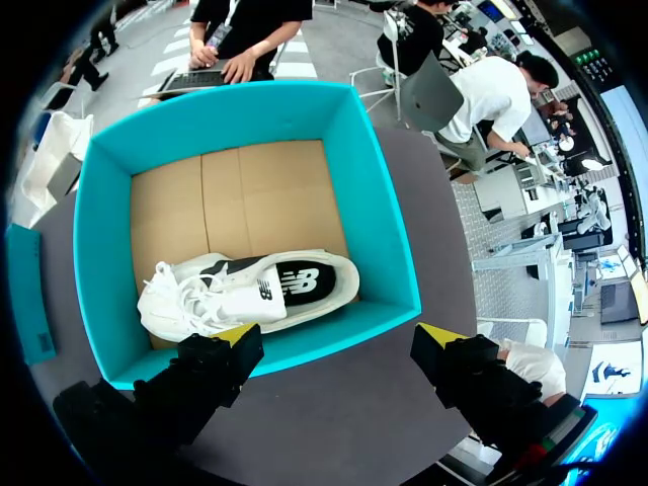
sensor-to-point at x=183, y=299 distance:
174 mm
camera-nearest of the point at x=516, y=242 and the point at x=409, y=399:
the point at x=409, y=399
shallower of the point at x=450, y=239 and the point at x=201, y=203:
the point at x=201, y=203
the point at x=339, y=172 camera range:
312 mm
